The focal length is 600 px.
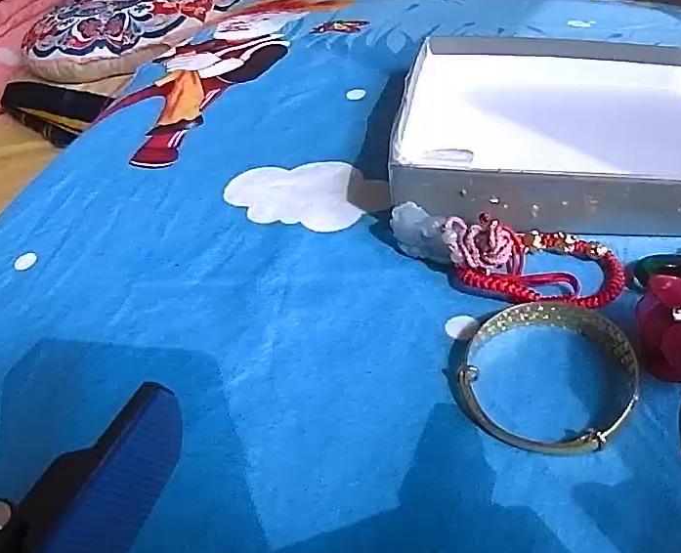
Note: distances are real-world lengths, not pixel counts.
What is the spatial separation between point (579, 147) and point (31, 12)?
1.056 metres

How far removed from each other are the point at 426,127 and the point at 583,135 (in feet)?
0.294

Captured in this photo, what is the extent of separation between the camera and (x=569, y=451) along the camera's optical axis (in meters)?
0.171

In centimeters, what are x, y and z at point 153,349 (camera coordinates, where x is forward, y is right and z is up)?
(22.8, -7.3, -2.9)

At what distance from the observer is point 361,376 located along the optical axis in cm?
20.7

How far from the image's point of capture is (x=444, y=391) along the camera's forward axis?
198mm

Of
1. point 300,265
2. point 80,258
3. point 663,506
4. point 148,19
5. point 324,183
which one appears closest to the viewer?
point 663,506

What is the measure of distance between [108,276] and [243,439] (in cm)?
11.6

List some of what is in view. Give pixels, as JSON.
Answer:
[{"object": "plain hoop", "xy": [547, 392]}]

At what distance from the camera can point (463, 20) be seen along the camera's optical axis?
0.487 m

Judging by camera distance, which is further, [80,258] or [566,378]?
[80,258]

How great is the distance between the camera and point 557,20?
481mm

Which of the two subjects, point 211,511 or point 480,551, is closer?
point 480,551

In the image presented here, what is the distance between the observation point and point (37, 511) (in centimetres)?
7.6

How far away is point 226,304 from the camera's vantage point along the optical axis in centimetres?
24.3

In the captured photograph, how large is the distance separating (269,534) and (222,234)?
15.2 centimetres

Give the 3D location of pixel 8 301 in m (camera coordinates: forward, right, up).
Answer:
(0.258, -0.160, -0.015)

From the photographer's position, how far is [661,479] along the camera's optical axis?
15.8cm
